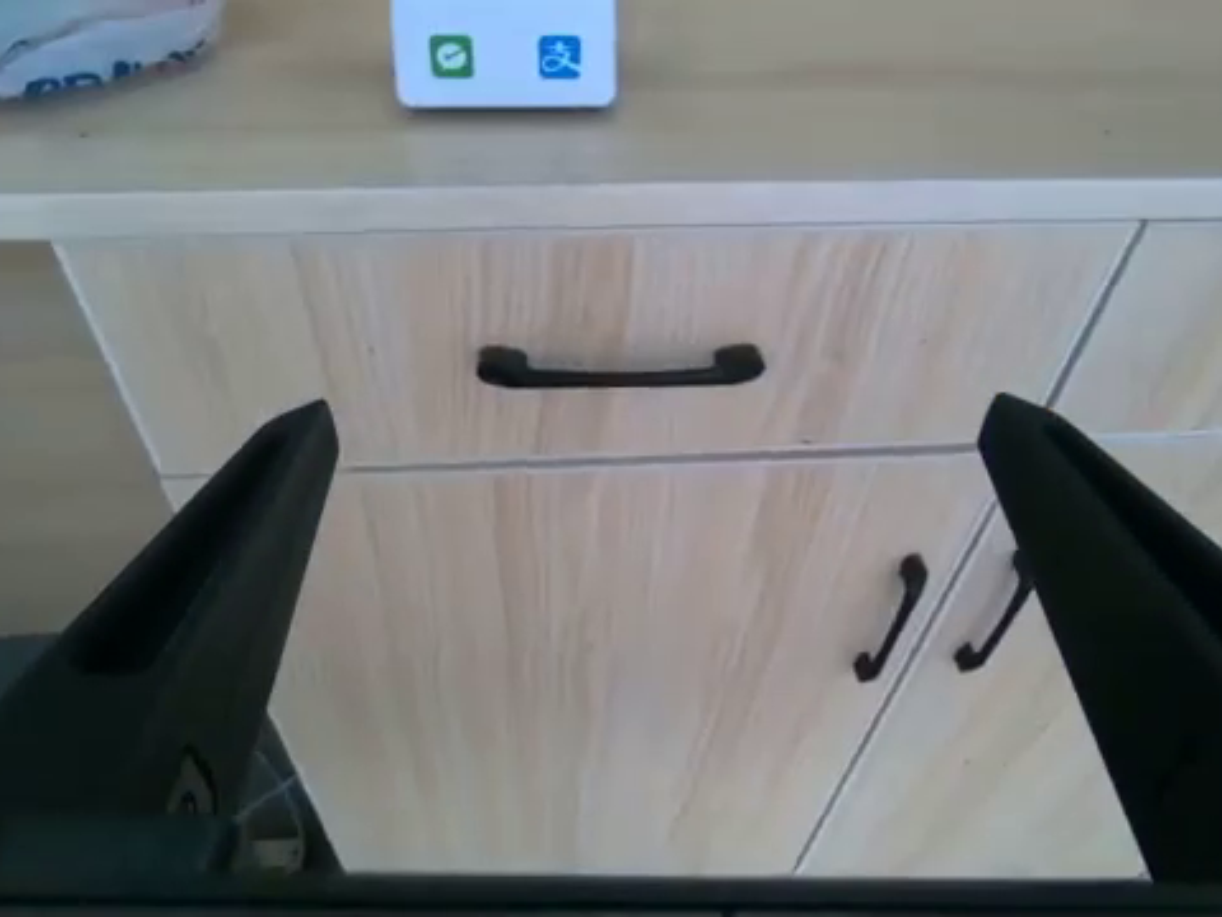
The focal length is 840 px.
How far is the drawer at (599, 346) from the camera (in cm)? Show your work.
Physical span ~ 46.0 cm
Endpoints: (110, 358), (1075, 336)
Span in the image = sqrt((1075 - 110)**2 + (358 - 336)**2) = 965 px
Distance from the camera = focal length * physical span / span in the image = 840 * 46.0 / 965 = 40.0 cm
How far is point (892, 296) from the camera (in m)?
0.388
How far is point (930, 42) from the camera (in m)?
0.461
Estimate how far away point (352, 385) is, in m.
0.388
